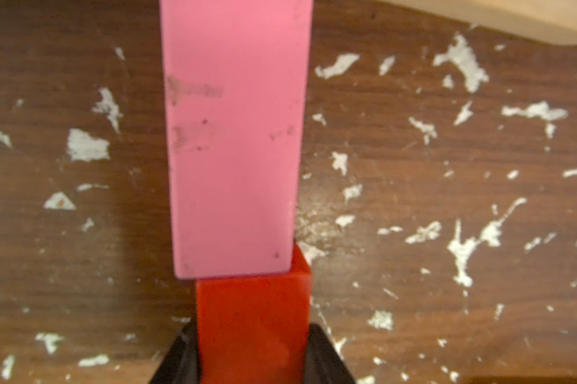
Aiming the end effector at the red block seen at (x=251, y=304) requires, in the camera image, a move up.
